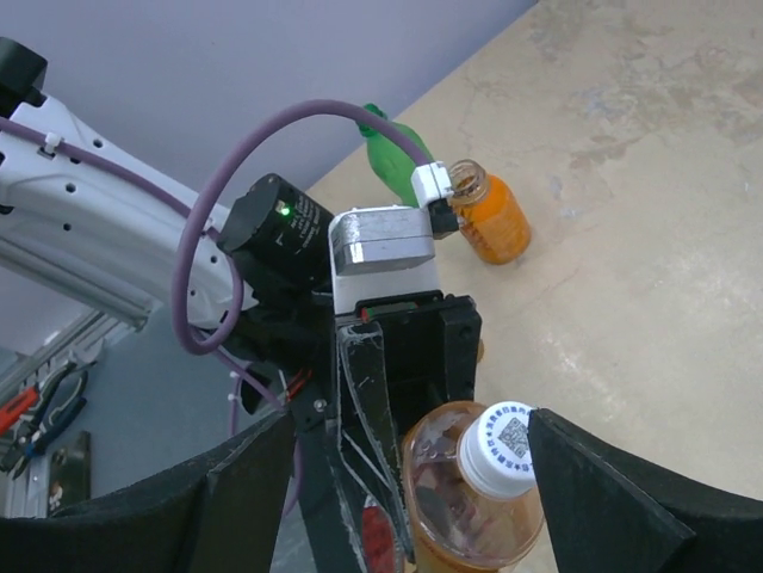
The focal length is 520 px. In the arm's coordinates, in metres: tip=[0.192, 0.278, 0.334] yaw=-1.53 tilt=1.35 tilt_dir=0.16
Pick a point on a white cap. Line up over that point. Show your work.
White cap: at (496, 458)
Spot straight below the gripper: (470, 458)
Offset right in the image ≈ 0.010 m
Offset up in the image ≈ -0.001 m
Image right, in the arm's axes = (cos(yaw), sin(yaw)) = (cos(-1.53), sin(-1.53)) = (0.041, -0.999)
Image up, in the arm's axes = (-sin(yaw), cos(yaw)) = (0.999, 0.041)
Move = offset right × image right + offset up × image up = 0.010 × (0.041, -0.999) + (-0.001) × (0.999, 0.041) = (-0.001, -0.010) m
Goal = tip + move = (0.192, 0.278) + (-0.001, -0.010) = (0.191, 0.268) m
Length of the move = √((-0.001)² + (-0.010)²) = 0.010 m
Lined up before moving (within 0.02 m)? 0.010 < 0.02, so yes
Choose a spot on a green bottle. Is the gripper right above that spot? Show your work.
Green bottle: at (394, 166)
Spot straight below the gripper: (470, 458)
Offset right in the image ≈ -0.128 m
Offset up in the image ≈ 0.363 m
Image right, in the arm's axes = (cos(yaw), sin(yaw)) = (cos(-1.53), sin(-1.53)) = (0.041, -0.999)
Image up, in the arm's axes = (-sin(yaw), cos(yaw)) = (0.999, 0.041)
Move = offset right × image right + offset up × image up = -0.128 × (0.041, -0.999) + 0.363 × (0.999, 0.041) = (0.357, 0.143) m
Goal = tip + move = (0.192, 0.278) + (0.357, 0.143) = (0.549, 0.421) m
Length of the move = √(0.357² + 0.143²) = 0.385 m
Lined up (within 0.02 m)? 0.385 ≥ 0.02, so no
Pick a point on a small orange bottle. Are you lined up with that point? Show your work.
Small orange bottle: at (492, 220)
Spot straight below the gripper: (470, 458)
Offset right in the image ≈ -0.038 m (as if seen from straight overhead; perspective puts the point's pixel right of the landing spot)
Offset up in the image ≈ 0.276 m
Image right, in the arm's axes = (cos(yaw), sin(yaw)) = (cos(-1.53), sin(-1.53)) = (0.041, -0.999)
Image up, in the arm's axes = (-sin(yaw), cos(yaw)) = (0.999, 0.041)
Move = offset right × image right + offset up × image up = -0.038 × (0.041, -0.999) + 0.276 × (0.999, 0.041) = (0.274, 0.049) m
Goal = tip + move = (0.192, 0.278) + (0.274, 0.049) = (0.466, 0.327) m
Length of the move = √(0.274² + 0.049²) = 0.278 m
Lined up (within 0.02 m)? 0.278 ≥ 0.02, so no
